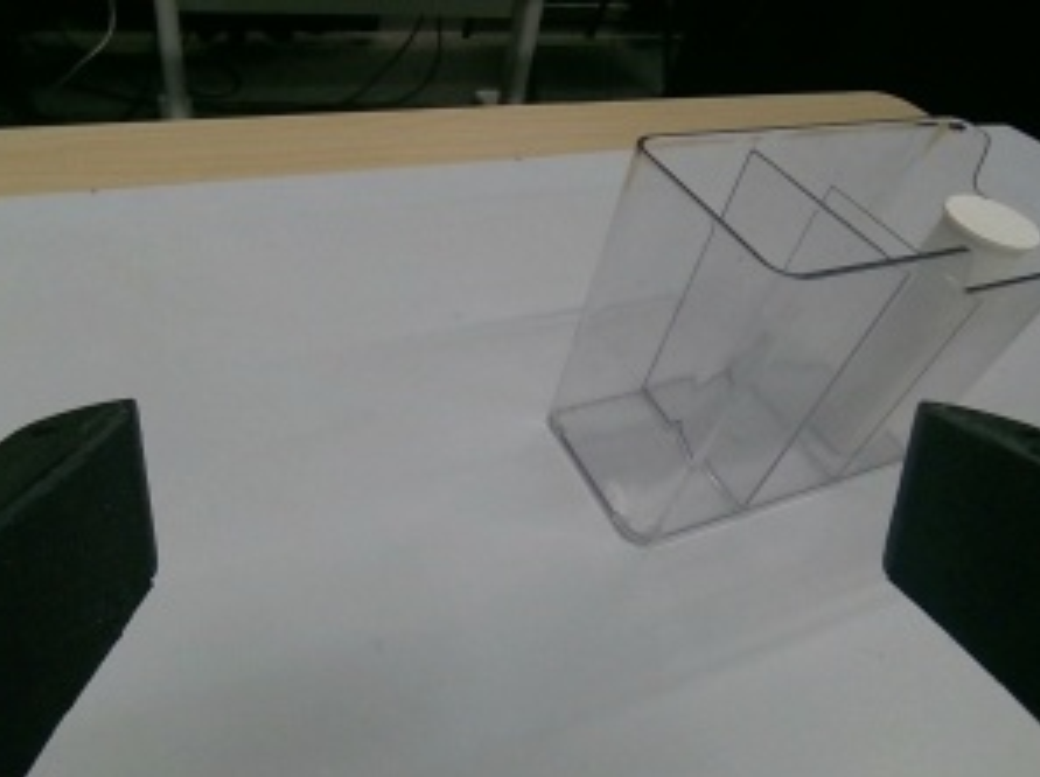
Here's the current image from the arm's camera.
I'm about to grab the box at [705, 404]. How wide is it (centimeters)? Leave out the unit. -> 14.2
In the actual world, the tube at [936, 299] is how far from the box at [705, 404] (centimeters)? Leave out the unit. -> 6.6
